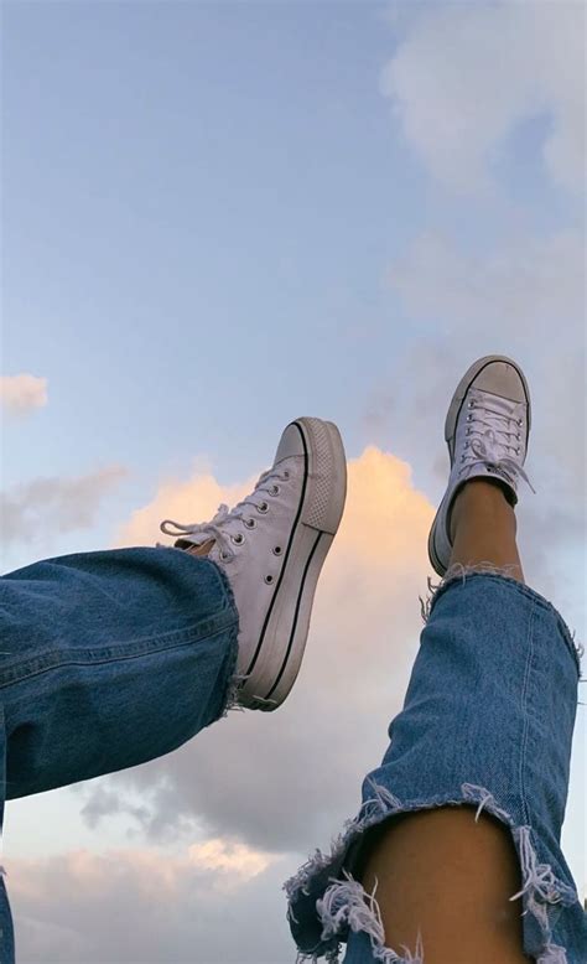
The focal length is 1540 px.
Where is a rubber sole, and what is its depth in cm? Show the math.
Position in the image: (300, 566)
Edges: (265, 710), (334, 425)
Apparent span = sqrt((334 - 265)^2 + (710 - 425)^2) = 293 px
True span: about 25.7 cm
Depth = focal length * true span / apparent span = 1540 * 25.7 / 293 = 135.1 cm
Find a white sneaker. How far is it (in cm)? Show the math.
Position in the image: (278, 554)
Edges: (248, 705), (305, 418)
Apparent span = sqrt((305 - 248)^2 + (705 - 418)^2) = 293 px
True span: about 25.3 cm
Depth = focal length * true span / apparent span = 1540 * 25.3 / 293 = 133.0 cm
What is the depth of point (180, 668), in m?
1.10
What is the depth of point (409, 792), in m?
1.01
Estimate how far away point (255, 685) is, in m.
1.23
